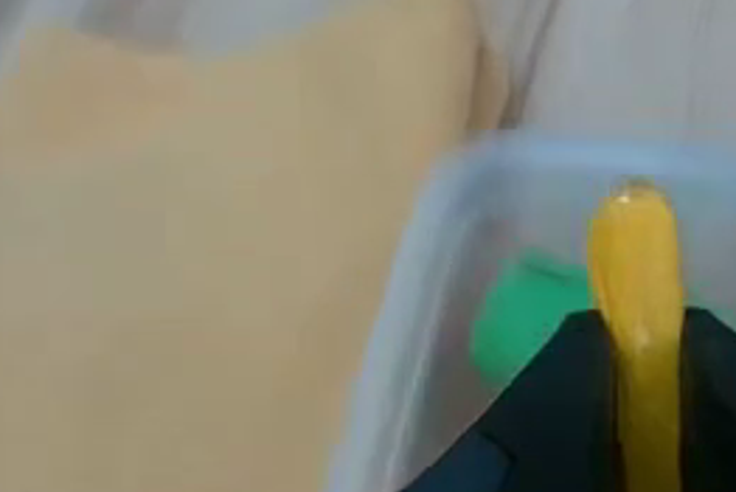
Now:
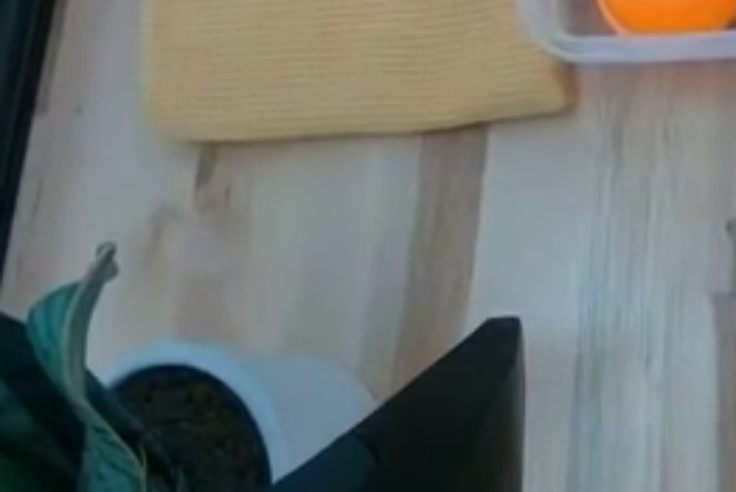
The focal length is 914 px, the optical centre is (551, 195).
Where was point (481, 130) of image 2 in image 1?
out of view
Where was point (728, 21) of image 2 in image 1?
out of view
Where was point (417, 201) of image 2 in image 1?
out of view
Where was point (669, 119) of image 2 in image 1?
out of view
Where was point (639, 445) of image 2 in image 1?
out of view
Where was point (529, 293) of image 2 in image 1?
out of view
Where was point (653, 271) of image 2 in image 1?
out of view
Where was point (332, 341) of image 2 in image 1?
out of view
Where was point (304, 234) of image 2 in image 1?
out of view
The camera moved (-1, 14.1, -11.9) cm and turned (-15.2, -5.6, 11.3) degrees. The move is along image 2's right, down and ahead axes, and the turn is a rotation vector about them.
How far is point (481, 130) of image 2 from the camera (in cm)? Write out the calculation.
Same point in image 1: out of view, so can't triangulate
Depth: about 36.0 cm
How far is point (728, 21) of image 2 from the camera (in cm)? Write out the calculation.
Same point in image 1: out of view, so can't triangulate
Depth: about 30.9 cm
